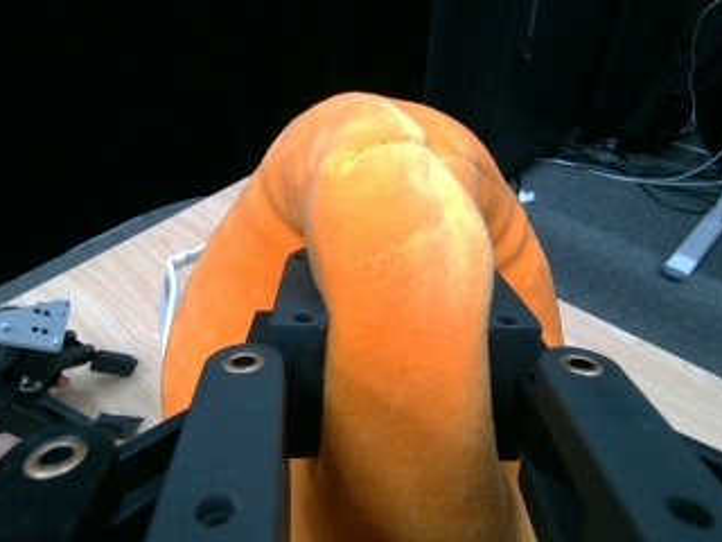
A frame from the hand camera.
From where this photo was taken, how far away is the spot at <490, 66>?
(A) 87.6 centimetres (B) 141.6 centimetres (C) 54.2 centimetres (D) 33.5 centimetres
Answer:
(B) 141.6 centimetres
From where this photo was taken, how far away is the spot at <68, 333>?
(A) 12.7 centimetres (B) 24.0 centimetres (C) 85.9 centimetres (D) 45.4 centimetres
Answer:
(D) 45.4 centimetres
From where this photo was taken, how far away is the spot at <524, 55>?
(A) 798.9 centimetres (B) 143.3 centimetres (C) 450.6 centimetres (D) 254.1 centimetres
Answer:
(B) 143.3 centimetres
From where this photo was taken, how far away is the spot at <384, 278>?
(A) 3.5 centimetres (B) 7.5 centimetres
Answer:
(B) 7.5 centimetres
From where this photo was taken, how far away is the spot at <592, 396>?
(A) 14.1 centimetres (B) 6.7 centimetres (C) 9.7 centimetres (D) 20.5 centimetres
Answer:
(B) 6.7 centimetres
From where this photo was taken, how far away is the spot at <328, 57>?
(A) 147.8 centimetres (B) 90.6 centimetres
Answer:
(A) 147.8 centimetres
